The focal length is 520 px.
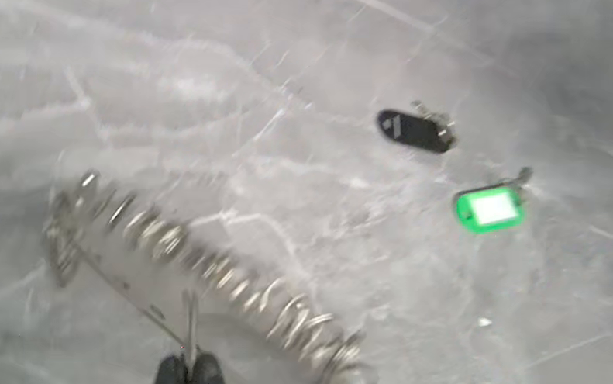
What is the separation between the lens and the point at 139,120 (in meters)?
0.273

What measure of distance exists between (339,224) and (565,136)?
0.206 meters

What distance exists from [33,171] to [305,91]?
0.557 ft

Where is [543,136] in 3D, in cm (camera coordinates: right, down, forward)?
(16.0, -4.0, 40.7)

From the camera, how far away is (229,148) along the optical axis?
0.291m

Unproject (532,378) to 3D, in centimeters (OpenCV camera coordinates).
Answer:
(11.0, 8.5, 32.1)

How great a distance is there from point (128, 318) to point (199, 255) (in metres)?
0.044

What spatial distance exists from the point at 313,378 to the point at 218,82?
155mm

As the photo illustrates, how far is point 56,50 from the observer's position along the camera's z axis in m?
0.266

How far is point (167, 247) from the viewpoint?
0.255m

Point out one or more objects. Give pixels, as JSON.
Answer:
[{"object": "keyring", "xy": [208, 274]}]

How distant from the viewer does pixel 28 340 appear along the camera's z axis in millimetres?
214

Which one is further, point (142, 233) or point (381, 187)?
point (381, 187)

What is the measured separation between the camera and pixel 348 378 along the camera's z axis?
27.3 centimetres

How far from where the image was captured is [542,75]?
17.29 inches

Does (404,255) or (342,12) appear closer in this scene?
(404,255)

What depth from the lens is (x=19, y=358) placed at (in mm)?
210

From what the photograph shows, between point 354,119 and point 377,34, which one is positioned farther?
point 377,34
